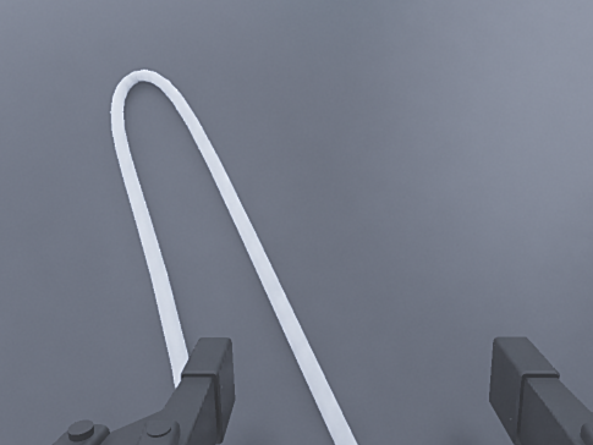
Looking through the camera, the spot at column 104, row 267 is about 20.6 cm away.
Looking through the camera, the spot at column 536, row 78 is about 26.8 cm away.
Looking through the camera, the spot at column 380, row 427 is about 15.7 cm away.
